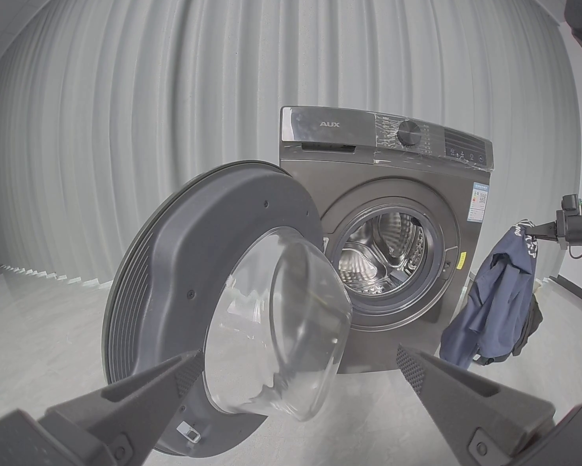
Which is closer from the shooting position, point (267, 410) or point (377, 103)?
point (267, 410)

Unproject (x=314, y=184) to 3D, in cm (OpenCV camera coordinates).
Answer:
(5.4, -11.2, 47.2)

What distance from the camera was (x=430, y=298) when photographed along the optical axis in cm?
54.5

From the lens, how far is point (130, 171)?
93.6 centimetres

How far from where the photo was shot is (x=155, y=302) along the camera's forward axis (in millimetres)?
138

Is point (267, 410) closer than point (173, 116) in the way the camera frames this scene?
Yes

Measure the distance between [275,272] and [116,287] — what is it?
0.16m

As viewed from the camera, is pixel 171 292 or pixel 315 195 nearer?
pixel 171 292

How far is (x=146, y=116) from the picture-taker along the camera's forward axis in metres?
0.85

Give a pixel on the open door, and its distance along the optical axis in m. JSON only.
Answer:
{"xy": [234, 302], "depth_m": 0.197}

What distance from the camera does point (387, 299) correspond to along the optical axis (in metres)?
0.59

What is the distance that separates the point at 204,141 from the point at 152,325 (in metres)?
1.01

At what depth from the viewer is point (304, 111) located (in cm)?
42.8

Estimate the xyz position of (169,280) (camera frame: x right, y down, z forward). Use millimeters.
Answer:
(-93, 35, 140)

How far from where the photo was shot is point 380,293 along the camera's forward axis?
63.0cm

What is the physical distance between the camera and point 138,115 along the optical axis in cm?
84.9

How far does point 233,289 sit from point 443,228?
1.863 ft

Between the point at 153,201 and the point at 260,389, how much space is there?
113.8 centimetres
